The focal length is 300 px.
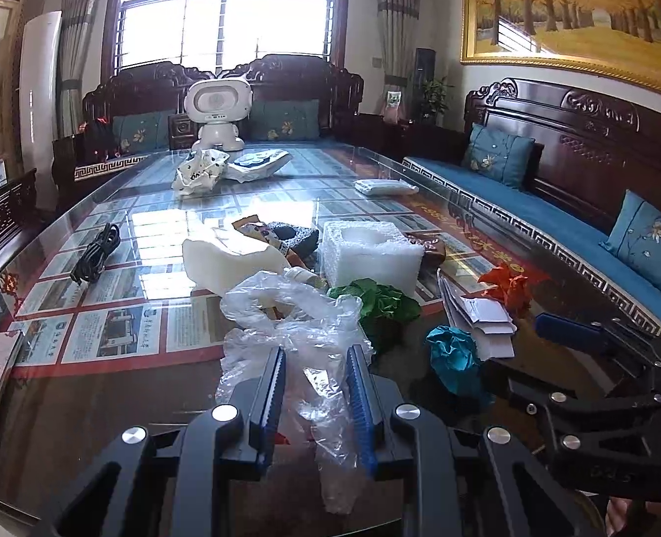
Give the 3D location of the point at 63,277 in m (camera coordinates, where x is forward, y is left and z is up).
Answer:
(0.272, 0.335, -0.007)

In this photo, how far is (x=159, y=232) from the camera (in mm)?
396

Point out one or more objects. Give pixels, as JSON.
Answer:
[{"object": "window", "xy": [226, 5]}]

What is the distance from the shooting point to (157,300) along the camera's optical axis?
0.857 ft

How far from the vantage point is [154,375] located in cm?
18.7

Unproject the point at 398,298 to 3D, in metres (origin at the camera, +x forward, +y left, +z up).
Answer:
(0.253, -0.058, -0.025)

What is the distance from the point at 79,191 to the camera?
135.9 centimetres

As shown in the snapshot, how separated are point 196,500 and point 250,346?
3.25 inches

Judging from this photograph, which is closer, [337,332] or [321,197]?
[337,332]

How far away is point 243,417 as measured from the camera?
7.6cm

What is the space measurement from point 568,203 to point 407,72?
66.59 inches

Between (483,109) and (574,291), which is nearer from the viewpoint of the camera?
(574,291)

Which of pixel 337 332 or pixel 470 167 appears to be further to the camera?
pixel 470 167

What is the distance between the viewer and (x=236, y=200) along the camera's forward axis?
535mm

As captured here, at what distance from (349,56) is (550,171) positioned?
1773mm

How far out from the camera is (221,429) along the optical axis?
0.07m

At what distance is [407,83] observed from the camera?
84.47 inches

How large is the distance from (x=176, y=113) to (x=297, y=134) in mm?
921
